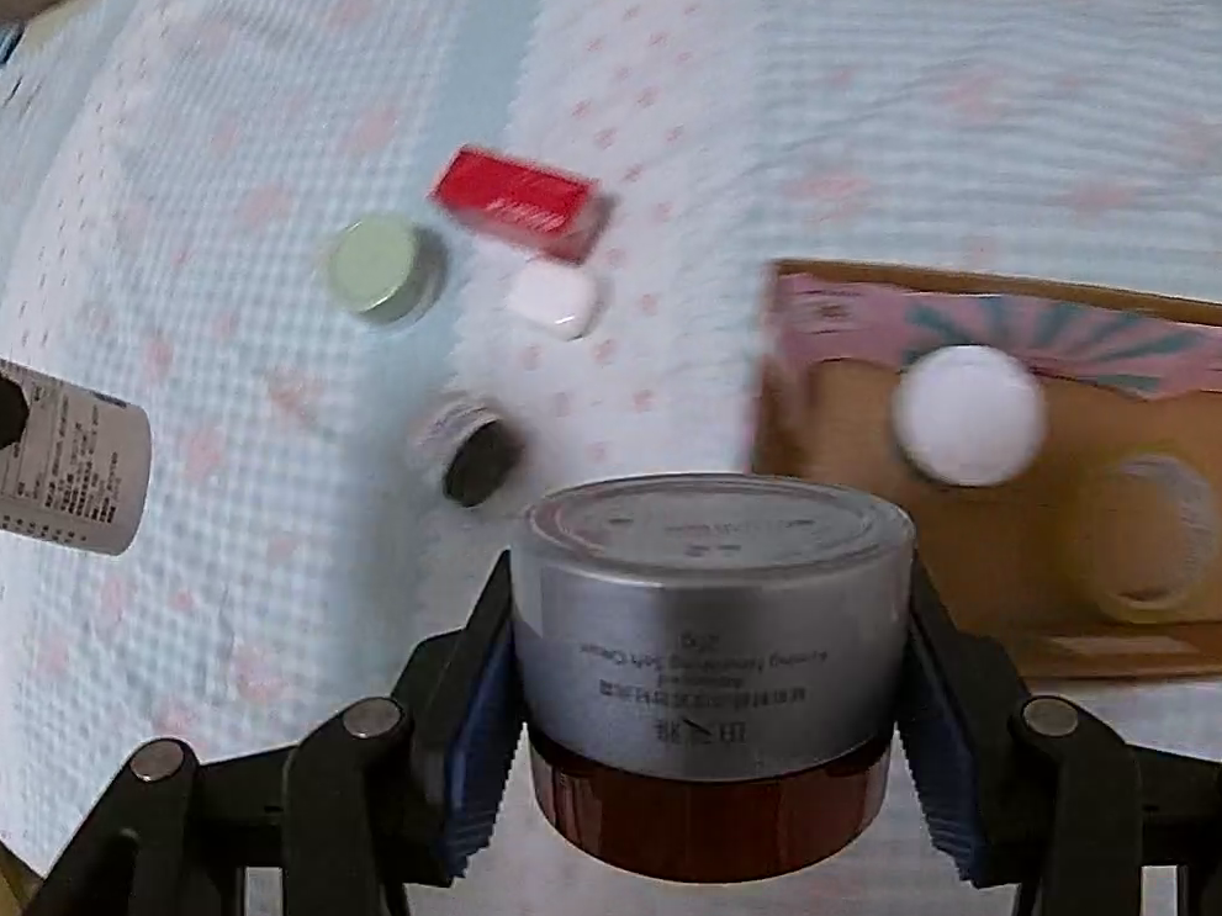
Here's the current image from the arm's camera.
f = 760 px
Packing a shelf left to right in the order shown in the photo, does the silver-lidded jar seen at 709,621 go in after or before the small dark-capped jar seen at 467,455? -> After
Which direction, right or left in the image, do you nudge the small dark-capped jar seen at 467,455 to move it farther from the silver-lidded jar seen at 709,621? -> Left
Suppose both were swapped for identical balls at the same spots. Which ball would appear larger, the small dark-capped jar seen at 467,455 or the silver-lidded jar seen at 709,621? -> The silver-lidded jar
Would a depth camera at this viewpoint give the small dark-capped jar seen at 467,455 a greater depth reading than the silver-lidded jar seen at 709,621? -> Yes
